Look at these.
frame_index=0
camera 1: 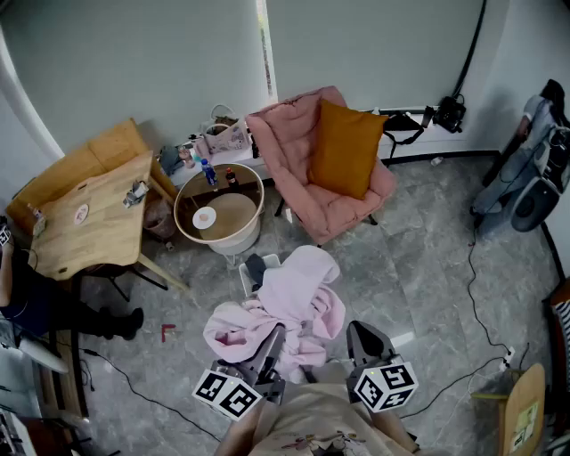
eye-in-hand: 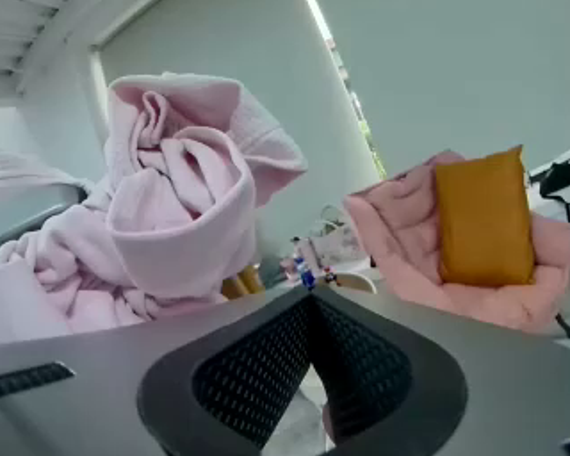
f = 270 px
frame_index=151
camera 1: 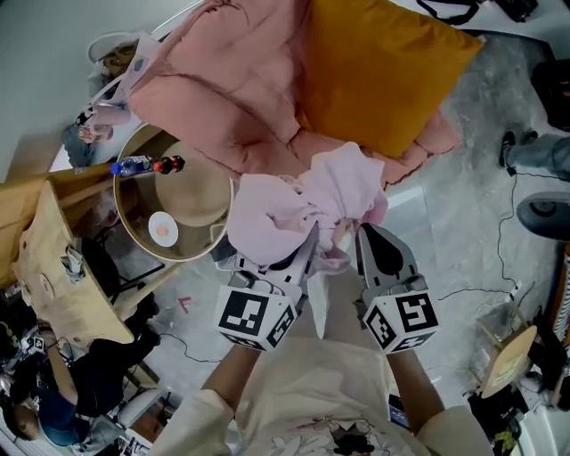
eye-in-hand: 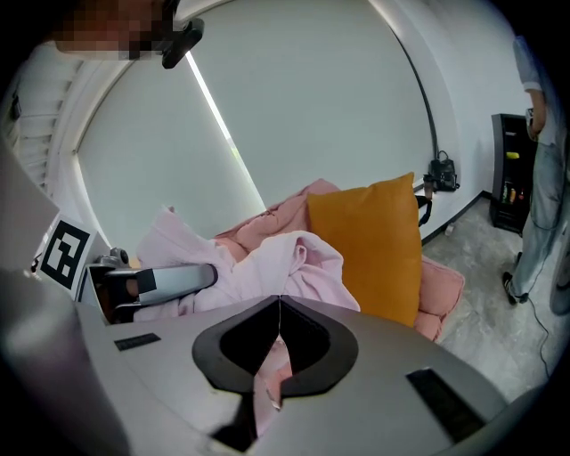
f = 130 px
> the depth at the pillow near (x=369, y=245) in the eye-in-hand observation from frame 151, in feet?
1.1 ft.
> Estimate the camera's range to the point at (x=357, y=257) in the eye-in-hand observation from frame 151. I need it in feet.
1.2 ft.
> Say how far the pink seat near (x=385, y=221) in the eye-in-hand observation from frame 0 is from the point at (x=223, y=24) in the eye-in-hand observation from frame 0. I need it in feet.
4.8 ft.
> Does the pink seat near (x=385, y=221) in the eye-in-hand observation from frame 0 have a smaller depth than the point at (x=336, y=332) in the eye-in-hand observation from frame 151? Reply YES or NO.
NO.
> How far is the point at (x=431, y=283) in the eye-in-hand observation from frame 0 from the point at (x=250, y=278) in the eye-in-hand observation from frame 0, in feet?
3.2 ft.
